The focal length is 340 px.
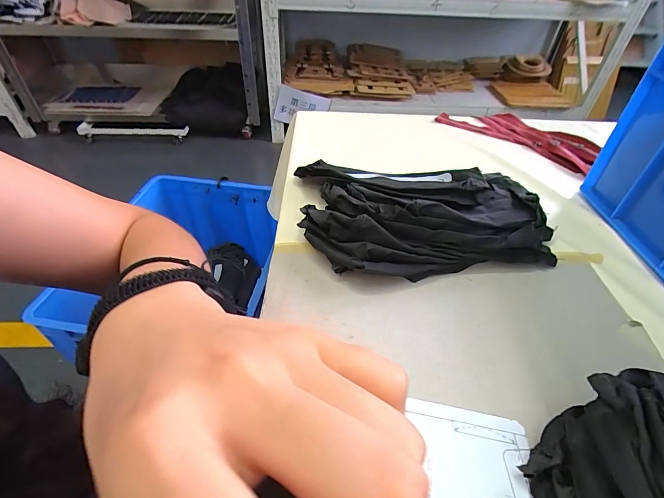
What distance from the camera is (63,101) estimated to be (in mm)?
2159

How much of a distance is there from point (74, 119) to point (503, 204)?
2654 millimetres

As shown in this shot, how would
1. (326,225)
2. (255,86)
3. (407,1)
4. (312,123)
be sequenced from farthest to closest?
(255,86) > (407,1) > (312,123) > (326,225)

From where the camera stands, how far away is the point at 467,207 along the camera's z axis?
40.3cm

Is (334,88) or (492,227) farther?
(334,88)

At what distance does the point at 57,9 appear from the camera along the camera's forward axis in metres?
1.752

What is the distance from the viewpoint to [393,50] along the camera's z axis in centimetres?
235.3

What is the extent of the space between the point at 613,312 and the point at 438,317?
178 mm

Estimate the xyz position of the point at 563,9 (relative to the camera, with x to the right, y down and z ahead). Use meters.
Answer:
(1.313, -1.360, 1.943)

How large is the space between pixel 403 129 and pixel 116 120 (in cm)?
219.3

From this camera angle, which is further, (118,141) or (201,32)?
(118,141)

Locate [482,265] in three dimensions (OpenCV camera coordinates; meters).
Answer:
(0.169, 0.019, 0.386)

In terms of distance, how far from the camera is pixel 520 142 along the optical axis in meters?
0.619

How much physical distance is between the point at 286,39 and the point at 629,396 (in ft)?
7.708

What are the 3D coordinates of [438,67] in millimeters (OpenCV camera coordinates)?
(753, -1286, 2434)

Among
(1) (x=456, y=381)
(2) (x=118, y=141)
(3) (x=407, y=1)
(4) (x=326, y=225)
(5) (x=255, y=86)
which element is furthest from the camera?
(2) (x=118, y=141)

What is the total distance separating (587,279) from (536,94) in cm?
256.3

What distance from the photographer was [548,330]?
1.093 feet

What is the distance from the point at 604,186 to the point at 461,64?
235.0cm

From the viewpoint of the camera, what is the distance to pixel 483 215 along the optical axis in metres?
0.392

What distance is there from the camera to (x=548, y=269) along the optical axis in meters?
0.389

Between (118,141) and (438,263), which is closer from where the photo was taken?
(438,263)

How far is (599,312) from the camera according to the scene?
1.131 ft
